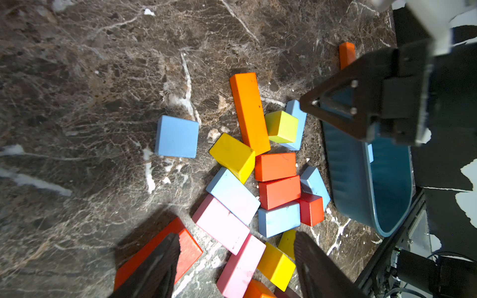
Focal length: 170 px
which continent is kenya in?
kenya is in africa.
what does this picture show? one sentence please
it shows a loose pile of colorful toy-like blocks on a dark marble-look surface next to a blue bin, seen from a gripper's camera.
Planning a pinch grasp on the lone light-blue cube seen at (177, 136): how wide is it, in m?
approximately 0.032 m
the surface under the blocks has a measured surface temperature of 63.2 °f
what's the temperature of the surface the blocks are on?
the surface is at 63.2 °f.
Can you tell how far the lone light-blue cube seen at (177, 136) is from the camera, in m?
approximately 0.134 m
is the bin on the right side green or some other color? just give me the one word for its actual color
blue
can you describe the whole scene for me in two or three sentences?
a bunch of colorful blocks in orange, yellow, red, pink and light blue are scattered on a dark brown marbled surface with white veins. a blue bin sits off to the right, and dark gripper parts poke in at the edges of the view.
